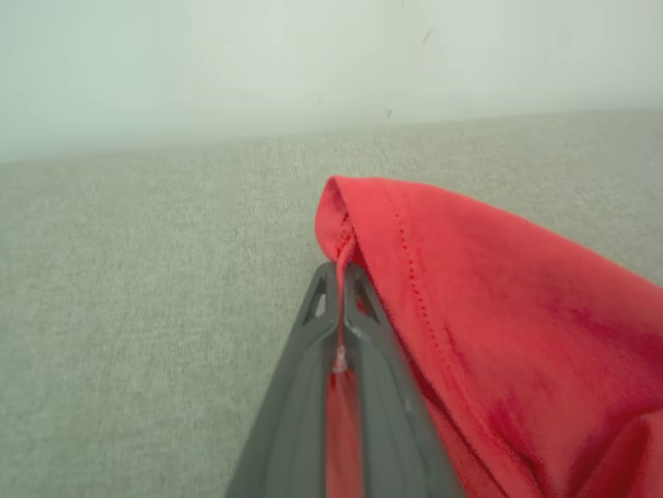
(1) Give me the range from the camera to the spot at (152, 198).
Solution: approx. 19.7 cm
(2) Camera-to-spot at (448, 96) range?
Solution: approx. 42.3 cm
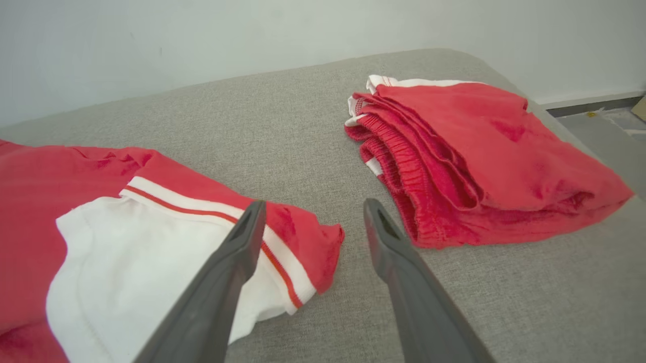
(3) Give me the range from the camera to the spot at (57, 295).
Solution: approx. 12.1 cm
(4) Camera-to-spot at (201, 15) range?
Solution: approx. 40.1 cm
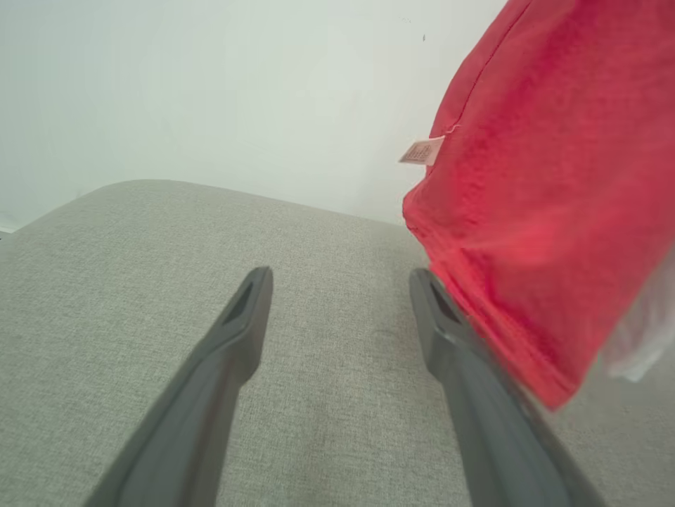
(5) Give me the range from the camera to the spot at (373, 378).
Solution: approx. 22.5 cm
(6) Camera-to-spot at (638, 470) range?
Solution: approx. 20.6 cm
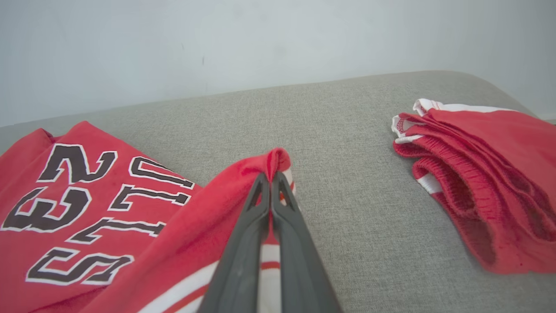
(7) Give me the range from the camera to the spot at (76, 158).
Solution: approx. 19.7 cm
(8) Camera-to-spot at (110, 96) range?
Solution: approx. 50.9 cm
